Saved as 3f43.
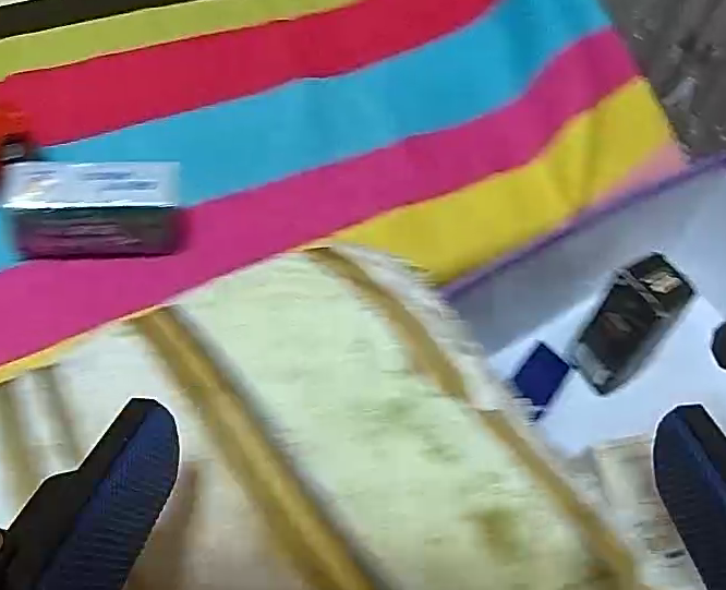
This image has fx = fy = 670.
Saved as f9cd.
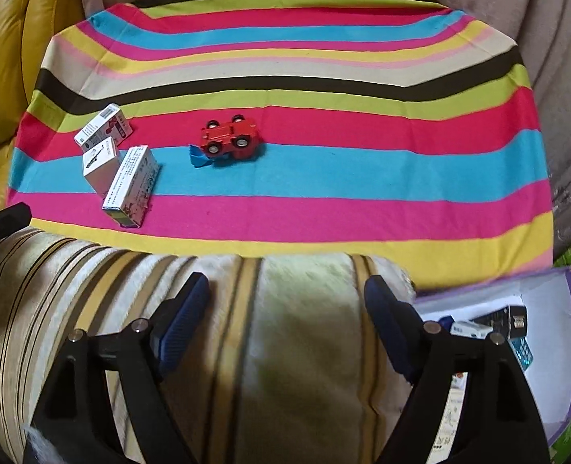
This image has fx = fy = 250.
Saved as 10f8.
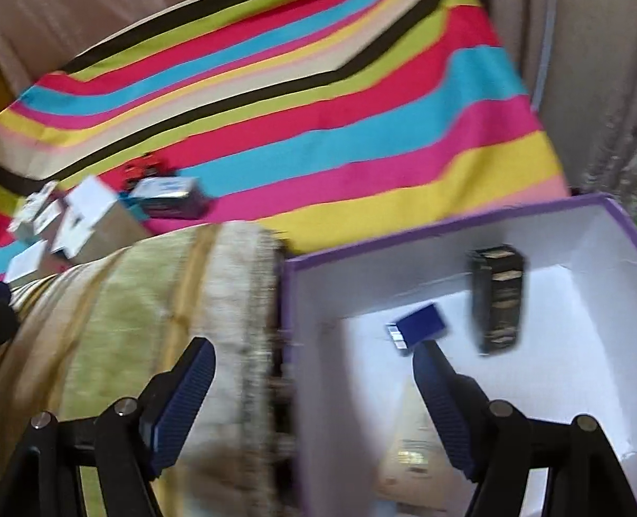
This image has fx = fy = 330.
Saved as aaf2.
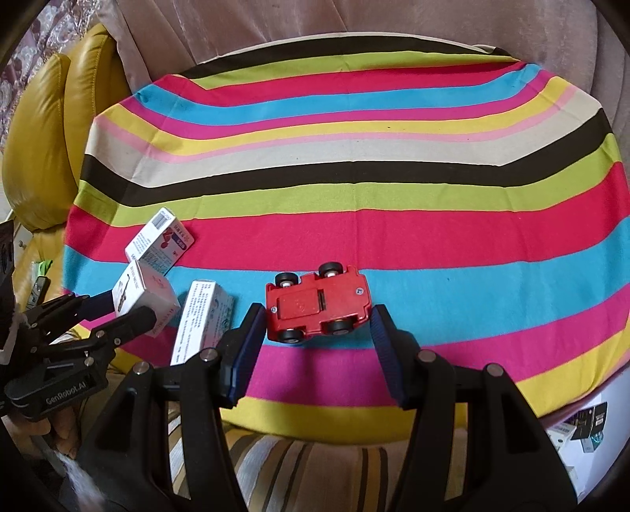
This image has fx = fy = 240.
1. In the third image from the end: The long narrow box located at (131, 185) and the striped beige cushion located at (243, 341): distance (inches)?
6.4
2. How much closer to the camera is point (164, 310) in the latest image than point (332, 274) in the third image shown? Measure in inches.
3.3
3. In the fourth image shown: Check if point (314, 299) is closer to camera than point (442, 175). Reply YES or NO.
YES.
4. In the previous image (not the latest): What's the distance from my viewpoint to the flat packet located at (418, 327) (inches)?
10.5
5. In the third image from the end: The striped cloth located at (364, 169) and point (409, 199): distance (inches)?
2.1
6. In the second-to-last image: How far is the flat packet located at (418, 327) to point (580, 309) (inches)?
7.4
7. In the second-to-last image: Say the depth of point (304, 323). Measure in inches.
8.9
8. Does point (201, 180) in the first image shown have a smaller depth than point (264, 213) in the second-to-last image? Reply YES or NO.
NO.
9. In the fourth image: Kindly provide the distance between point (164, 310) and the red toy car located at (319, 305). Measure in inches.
4.8
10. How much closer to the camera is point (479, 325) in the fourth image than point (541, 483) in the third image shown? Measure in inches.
1.3
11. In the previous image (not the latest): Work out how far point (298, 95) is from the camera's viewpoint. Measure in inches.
14.4
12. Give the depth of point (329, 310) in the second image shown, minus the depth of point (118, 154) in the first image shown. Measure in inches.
-7.4
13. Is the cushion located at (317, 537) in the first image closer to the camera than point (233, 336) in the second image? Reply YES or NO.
NO.
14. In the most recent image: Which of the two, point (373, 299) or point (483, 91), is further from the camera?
point (483, 91)
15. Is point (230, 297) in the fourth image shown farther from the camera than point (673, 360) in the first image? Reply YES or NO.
NO.
